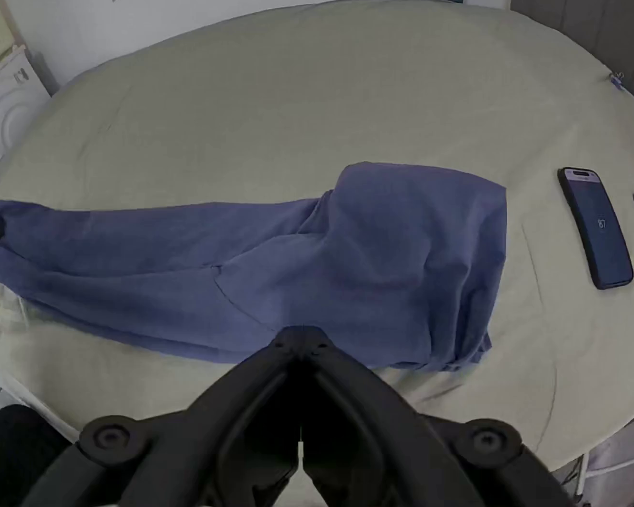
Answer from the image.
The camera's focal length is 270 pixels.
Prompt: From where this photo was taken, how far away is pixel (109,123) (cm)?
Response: ~39.9 cm.

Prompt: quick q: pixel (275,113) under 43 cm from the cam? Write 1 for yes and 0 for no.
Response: 1

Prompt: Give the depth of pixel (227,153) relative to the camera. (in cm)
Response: ~30.0 cm.

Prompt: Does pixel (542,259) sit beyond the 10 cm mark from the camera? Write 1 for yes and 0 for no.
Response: 1

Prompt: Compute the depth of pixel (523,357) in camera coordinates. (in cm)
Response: ~16.7 cm.

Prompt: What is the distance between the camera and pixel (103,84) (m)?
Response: ~0.565 m.

